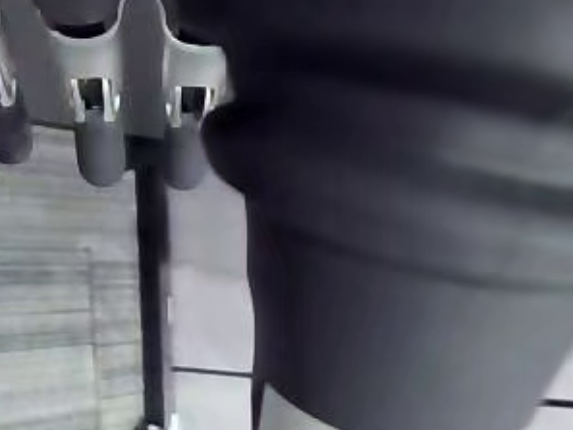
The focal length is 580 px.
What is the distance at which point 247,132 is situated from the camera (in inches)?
2.24

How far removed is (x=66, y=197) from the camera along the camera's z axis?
0.665 m

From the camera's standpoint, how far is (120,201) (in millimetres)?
719

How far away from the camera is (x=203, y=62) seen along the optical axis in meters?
0.143

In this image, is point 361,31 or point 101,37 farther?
point 101,37

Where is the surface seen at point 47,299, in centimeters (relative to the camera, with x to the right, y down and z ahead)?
(-27.4, 9.7, 63.3)

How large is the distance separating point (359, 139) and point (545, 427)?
17.19 inches

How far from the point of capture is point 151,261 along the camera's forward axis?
2.392ft

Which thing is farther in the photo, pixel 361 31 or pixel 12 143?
pixel 12 143

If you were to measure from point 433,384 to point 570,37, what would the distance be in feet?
0.110

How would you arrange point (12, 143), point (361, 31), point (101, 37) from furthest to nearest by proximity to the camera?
1. point (12, 143)
2. point (101, 37)
3. point (361, 31)

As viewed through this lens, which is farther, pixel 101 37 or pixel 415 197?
pixel 101 37

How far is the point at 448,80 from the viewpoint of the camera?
0.048m

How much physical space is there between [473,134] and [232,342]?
0.619 metres

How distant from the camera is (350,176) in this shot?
0.053 m

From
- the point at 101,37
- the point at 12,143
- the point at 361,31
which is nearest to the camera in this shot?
the point at 361,31

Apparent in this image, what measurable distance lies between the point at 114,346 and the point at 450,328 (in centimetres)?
68.6

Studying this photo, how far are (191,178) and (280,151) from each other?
133 mm

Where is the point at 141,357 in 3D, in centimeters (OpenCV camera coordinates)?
(-18.5, 18.3, 71.3)

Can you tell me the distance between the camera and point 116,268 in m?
0.703

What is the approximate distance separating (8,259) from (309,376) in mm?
624

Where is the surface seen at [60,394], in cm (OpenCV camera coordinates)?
(-26.0, 20.7, 63.0)

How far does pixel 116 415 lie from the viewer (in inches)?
26.67
